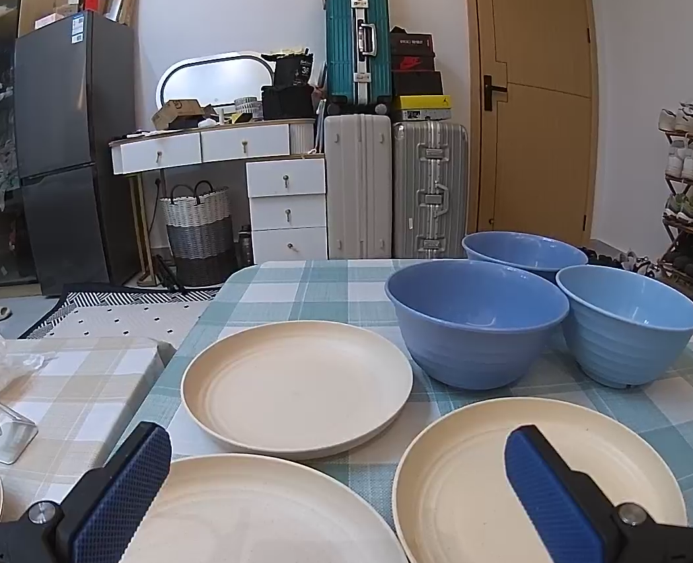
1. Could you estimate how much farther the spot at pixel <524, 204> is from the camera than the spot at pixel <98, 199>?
Around 3.2 ft deeper.
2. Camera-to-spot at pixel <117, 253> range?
It's 7.2 ft away.
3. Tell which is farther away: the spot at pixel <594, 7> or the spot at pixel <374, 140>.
The spot at pixel <594, 7> lies farther out.
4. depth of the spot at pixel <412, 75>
It's roughly 7.0 ft from the lens.
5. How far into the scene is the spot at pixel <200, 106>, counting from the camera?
Looks like 7.5 ft.
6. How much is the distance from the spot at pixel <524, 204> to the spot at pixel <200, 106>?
8.1 ft
